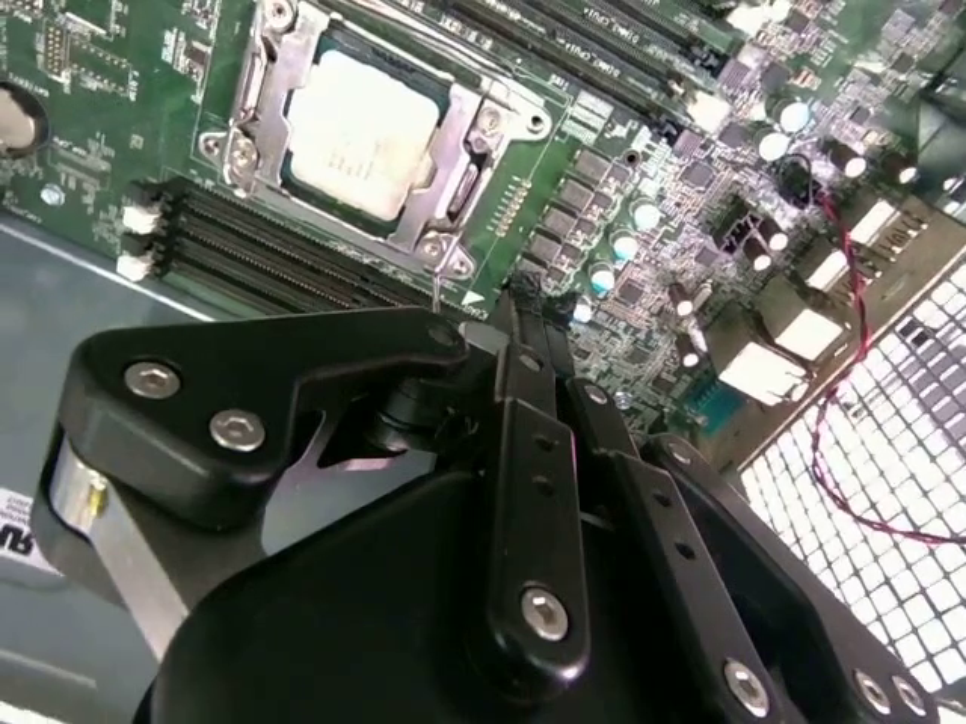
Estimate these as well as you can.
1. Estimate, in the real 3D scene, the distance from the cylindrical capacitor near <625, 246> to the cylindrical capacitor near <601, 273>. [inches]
0.5 in
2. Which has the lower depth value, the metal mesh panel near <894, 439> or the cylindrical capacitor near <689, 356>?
the metal mesh panel
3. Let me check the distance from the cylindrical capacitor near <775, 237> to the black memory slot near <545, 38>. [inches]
3.7 in
